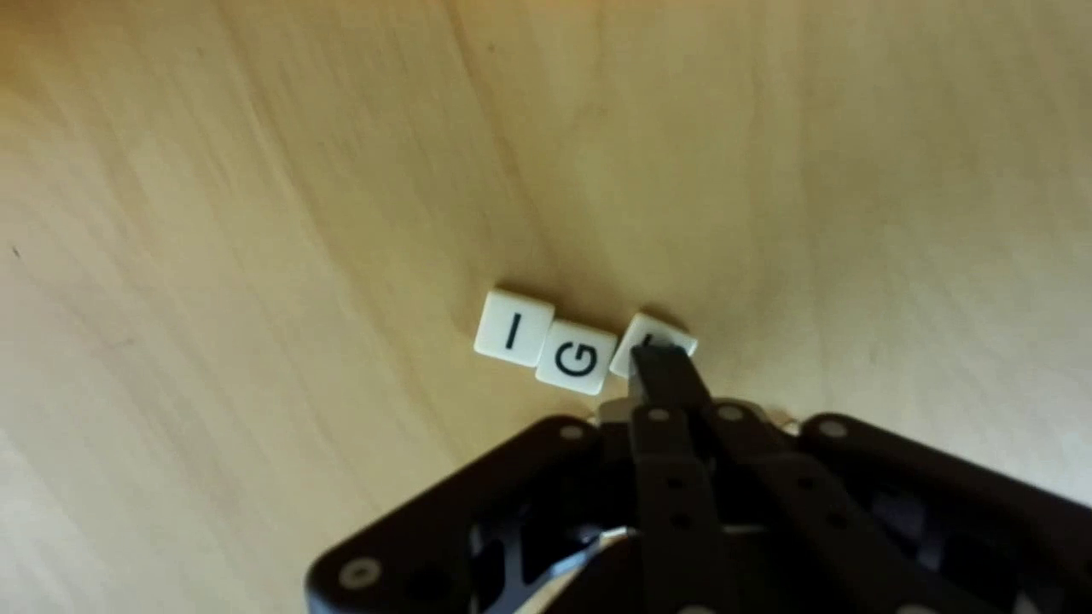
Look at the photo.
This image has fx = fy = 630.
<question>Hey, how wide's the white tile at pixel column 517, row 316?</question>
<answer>1.8 cm</answer>
